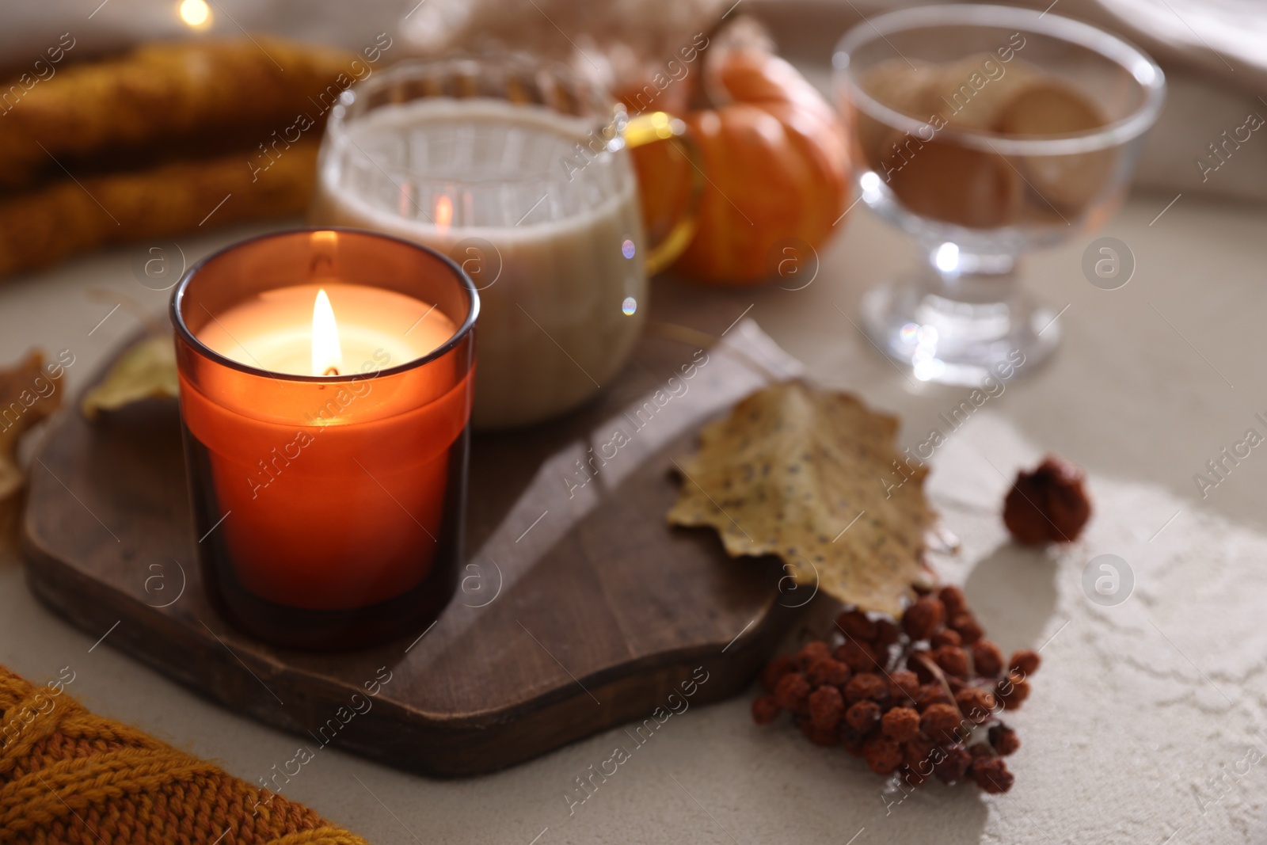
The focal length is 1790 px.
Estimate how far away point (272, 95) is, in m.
0.59
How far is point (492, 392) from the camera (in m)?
0.47
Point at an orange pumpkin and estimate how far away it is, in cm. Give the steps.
Position in the image: (751, 170)
Endpoints: (705, 279), (793, 69)
Span in pixels = √((793 - 705)² + (279 - 69)²) = 228 px
Actual span ≈ 7.6 cm
Distance from the camera = focal length · actual span / span in pixels = 1790 · 7.6 / 228 = 59.7 cm
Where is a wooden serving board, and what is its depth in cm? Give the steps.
Position in the image: (511, 618)
Endpoints: (36, 593), (777, 568)
Span in pixels = √((777 - 36)² + (593 - 568)²) = 741 px
Actual span ≈ 17.9 cm
Distance from the camera = focal length · actual span / span in pixels = 1790 · 17.9 / 741 = 43.2 cm
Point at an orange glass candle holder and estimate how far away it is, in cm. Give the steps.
Position in the image: (327, 431)
Endpoints: (320, 230), (331, 648)
Span in pixels = √((331 - 320)² + (648 - 230)²) = 418 px
Actual span ≈ 9.4 cm
Distance from the camera = focal length · actual span / span in pixels = 1790 · 9.4 / 418 = 40.3 cm
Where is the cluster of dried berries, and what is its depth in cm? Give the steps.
Position in the image: (907, 693)
Endpoints: (760, 675), (1019, 706)
Span in pixels = √((1019 - 760)² + (706 - 675)²) = 261 px
Actual span ≈ 6.1 cm
Distance from the camera = focal length · actual span / span in pixels = 1790 · 6.1 / 261 = 41.8 cm
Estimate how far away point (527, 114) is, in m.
0.49
